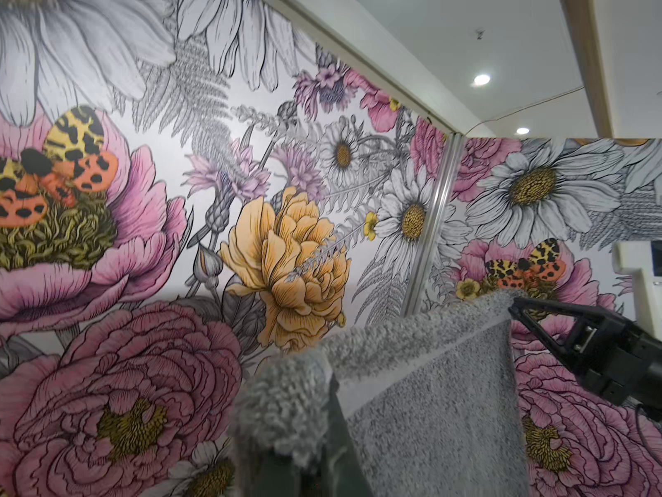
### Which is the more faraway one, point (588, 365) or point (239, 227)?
That's point (239, 227).

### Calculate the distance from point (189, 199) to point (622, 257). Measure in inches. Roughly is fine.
About 20 in.

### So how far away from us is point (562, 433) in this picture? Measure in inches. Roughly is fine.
Depth: 26 in.

